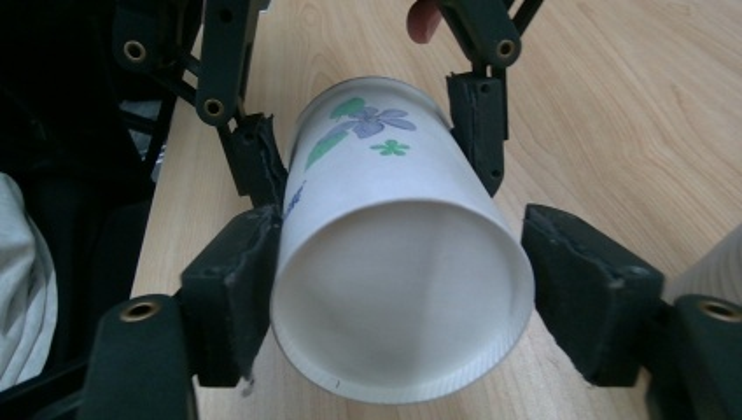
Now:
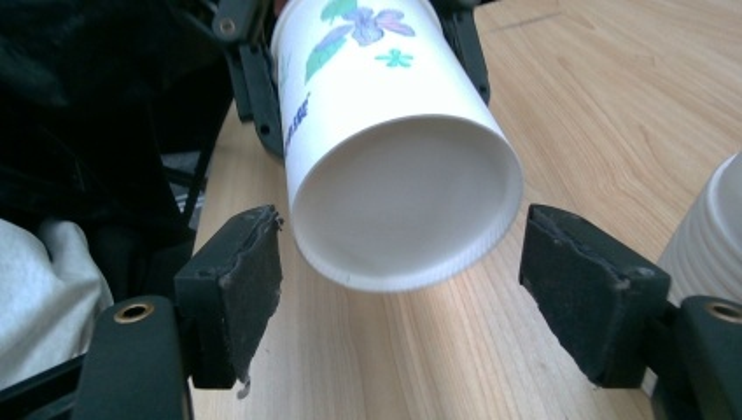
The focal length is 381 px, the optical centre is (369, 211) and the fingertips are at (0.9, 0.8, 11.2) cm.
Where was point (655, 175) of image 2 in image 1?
[688, 143]
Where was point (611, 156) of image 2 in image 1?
[638, 119]
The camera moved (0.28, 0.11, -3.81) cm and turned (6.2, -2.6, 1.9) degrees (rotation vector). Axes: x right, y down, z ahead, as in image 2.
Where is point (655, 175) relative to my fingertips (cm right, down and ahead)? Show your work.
In image 1: (688, 143)
Lens distortion: small
With the camera's turn undone = (688, 143) rotated by (-6.2, 2.6, -1.9) degrees = (712, 172)
Shift in x = 712 − 655 = 57 px
Pixels from centre = 712 − 369 = 343 px
Depth = (focal length × move right − pixels from centre × move ahead) ÷ shift = (381 × 0.28 − 343 × (-3.81)) ÷ 57 = (106.68 − (-1306.83)) ÷ 57 = 1413.51 ÷ 57 = 24.8 cm
Right of the camera ≈ 18.8 cm
Down from the camera ≈ -2.3 cm
From the fingertips = (right, down, depth) − fingertips = (18.8, -2.3, 24.8) − (0.9, 0.8, 11.2) = (17.9, -3.1, 13.6) cm
Between the fingers? no
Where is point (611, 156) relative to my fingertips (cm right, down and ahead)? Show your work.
In image 1: (638, 119)
Lens distortion: small
With the camera's turn undone = (638, 119) rotated by (-6.2, 2.6, -1.9) degrees = (656, 150)
Shift in x = 656 − 611 = 45 px
Pixels from centre = 656 − 369 = 287 px
Depth = (focal length × move right − pixels from centre × move ahead) ÷ shift = (381 × 0.28 − 287 × (-3.81)) ÷ 45 = (106.68 − (-1093.47)) ÷ 45 = 1200.15 ÷ 45 = 26.7 cm
Right of the camera ≈ 17.2 cm
Down from the camera ≈ -3.9 cm
From the fingertips = (right, down, depth) − fingertips = (17.2, -3.9, 26.7) − (0.9, 0.8, 11.2) = (16.3, -4.7, 15.5) cm
Between the fingers? no
